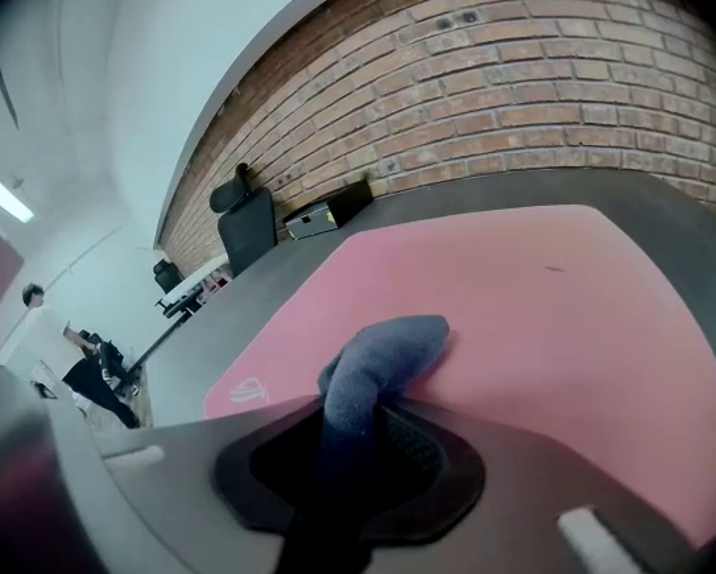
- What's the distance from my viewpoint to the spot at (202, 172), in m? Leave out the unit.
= 1.009
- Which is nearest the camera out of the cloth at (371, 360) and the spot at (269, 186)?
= cloth at (371, 360)
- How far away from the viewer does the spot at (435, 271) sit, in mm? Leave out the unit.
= 214
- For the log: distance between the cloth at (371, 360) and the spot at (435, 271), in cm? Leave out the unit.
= 14.9
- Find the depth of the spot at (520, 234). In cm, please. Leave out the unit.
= 20.9
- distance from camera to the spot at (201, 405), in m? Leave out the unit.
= 0.171
